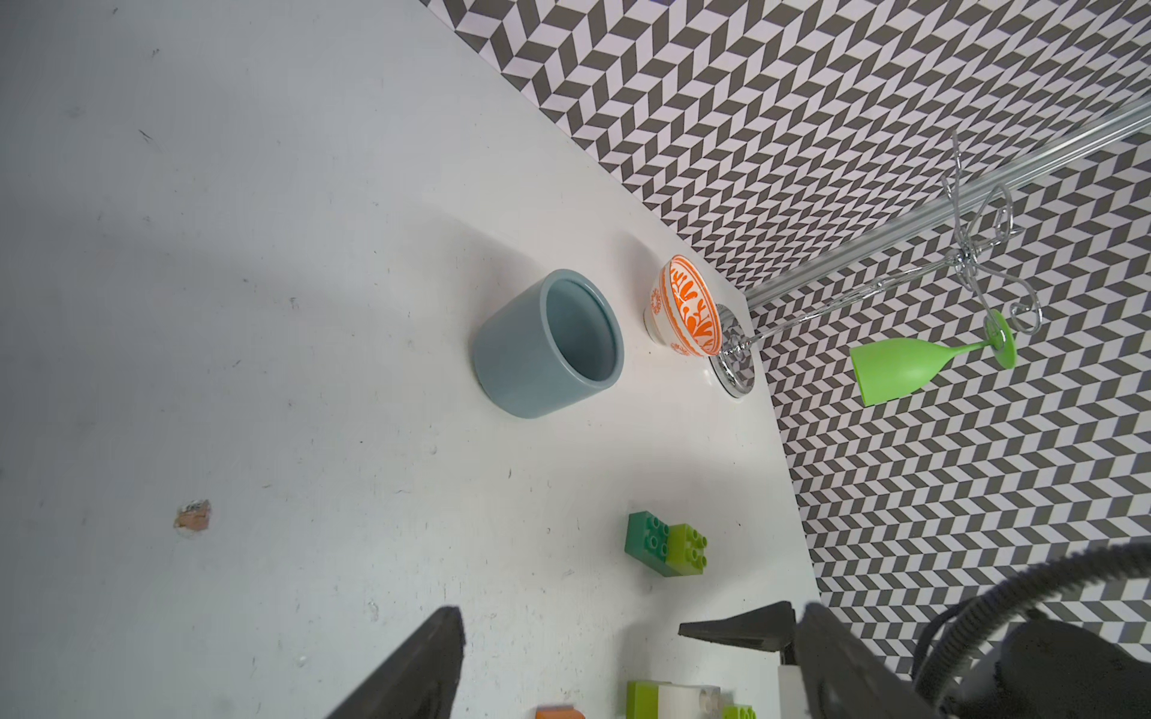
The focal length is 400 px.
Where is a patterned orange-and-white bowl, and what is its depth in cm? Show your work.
Location: (677, 320)
Opposite edges: (674, 256), (685, 355)
Span in pixels = sqrt((685 - 674)^2 + (355 - 256)^2) = 100 px
Physical span: about 11.6 cm
Depth = focal length * physical span / span in pixels = 400 * 11.6 / 100 = 46.4 cm
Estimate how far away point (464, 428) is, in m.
0.256
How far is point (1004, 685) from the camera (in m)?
0.179
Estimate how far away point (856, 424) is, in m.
0.754
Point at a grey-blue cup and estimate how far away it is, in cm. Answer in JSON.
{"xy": [549, 346], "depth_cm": 23.1}
